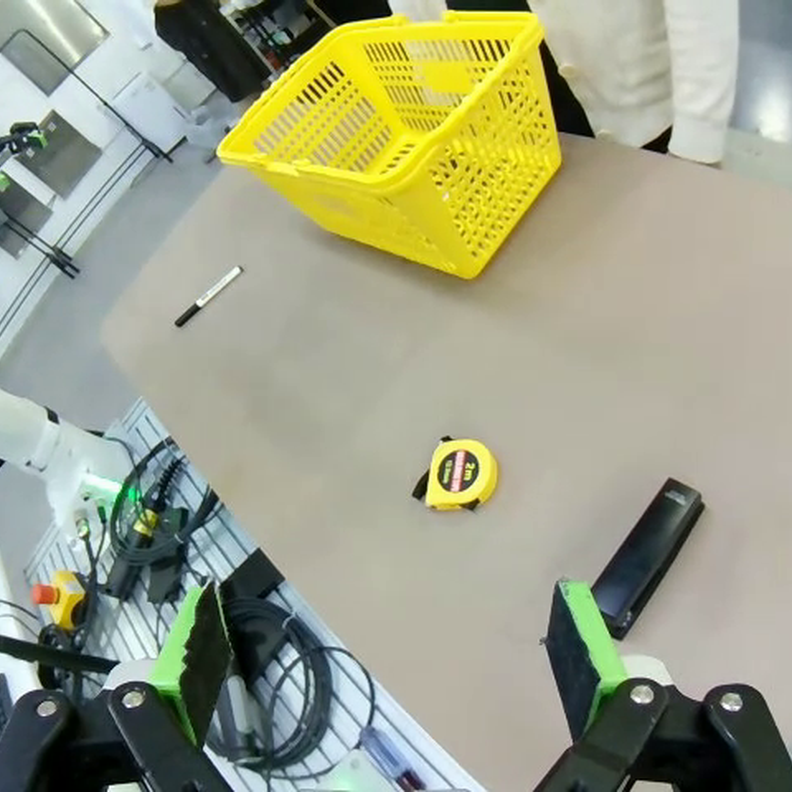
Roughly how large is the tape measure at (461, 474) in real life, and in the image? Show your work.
Actual size: about 6.3 cm
Opposite edges: (444, 509), (478, 443)
Apparent size = sqrt((478 - 444)^2 + (509 - 443)^2) = 74 px
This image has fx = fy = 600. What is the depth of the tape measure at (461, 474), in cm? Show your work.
Distance = focal length * actual size / apparent size = 600 * 6.3 / 74 = 51.1 cm
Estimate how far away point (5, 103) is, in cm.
321.3
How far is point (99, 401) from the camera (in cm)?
282.8
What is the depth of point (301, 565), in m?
0.57
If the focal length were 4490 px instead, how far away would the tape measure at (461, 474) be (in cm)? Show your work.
Distance = focal length * actual size / apparent size = 4490 * 6.3 / 74 = 382.3 cm
